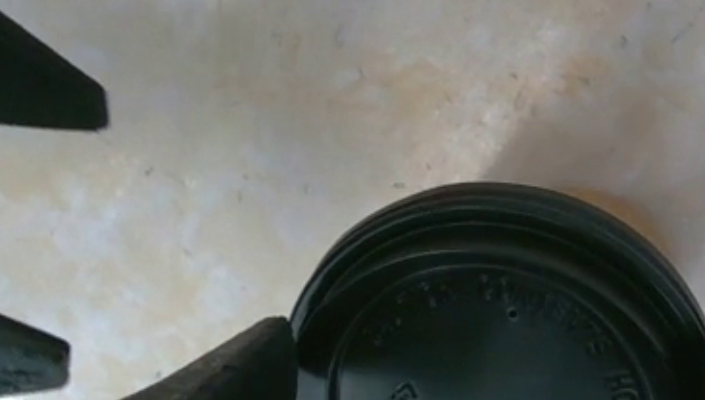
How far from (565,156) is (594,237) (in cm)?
10.3

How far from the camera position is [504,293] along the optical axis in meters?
0.14

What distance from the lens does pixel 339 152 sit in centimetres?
25.9

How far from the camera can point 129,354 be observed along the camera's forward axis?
293 millimetres

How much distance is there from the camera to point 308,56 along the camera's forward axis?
258mm

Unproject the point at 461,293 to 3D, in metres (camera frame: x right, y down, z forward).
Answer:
(0.019, 0.016, 0.143)

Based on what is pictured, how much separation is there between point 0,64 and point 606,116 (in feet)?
0.49

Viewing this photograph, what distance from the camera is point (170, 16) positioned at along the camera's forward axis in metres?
0.27

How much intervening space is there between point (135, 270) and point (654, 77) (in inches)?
6.87

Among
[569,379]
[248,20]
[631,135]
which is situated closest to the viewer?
[569,379]

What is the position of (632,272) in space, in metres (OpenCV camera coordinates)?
(0.048, 0.012, 0.136)

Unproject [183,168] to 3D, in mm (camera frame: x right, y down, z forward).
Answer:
(-51, -10, 276)

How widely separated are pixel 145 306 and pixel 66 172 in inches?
1.95

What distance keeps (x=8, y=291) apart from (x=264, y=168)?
0.10 meters

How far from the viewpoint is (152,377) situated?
29.1 centimetres

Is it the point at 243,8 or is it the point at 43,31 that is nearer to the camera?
the point at 243,8

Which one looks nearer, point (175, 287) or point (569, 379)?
point (569, 379)

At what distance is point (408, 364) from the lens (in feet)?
0.49

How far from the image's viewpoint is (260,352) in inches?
5.10

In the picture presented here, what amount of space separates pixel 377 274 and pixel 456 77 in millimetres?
111

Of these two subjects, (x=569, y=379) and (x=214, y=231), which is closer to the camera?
(x=569, y=379)

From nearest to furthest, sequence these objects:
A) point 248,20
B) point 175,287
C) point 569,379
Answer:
point 569,379 < point 248,20 < point 175,287

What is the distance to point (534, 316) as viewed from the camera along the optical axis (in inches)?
5.43
